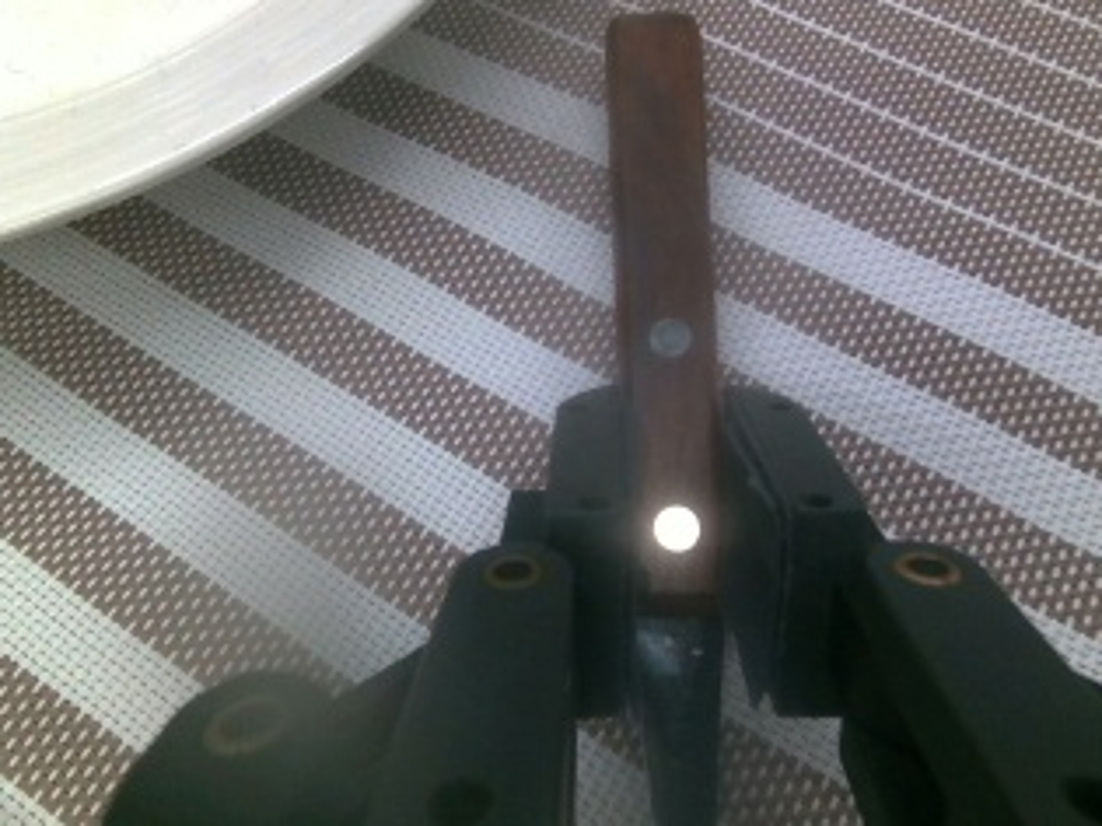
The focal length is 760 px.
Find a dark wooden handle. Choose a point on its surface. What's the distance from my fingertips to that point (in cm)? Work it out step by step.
Where the fingertips would meet: pixel (664, 449), depth ≈ 11.2 cm
Dark wooden handle: pixel (652, 47), depth ≈ 10.8 cm
Ahead = object depth - fingertip depth = 10.8 - 11.2 = -0.4 cm
Right of the fingertips ≈ -0.2 cm
Down from the fingertips ≈ -5.7 cm
Distance = sqrt(ahead^2 + right^2 + down^2) = sqrt((-0.4)^2 + (-0.2)^2 + (-5.7)^2) = 5.7 cm
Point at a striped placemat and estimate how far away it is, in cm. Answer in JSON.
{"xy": [215, 393], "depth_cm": 12.0}
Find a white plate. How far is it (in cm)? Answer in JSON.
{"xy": [155, 78], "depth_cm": 11.1}
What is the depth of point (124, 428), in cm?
11.8
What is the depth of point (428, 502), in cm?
11.2
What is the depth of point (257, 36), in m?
0.109
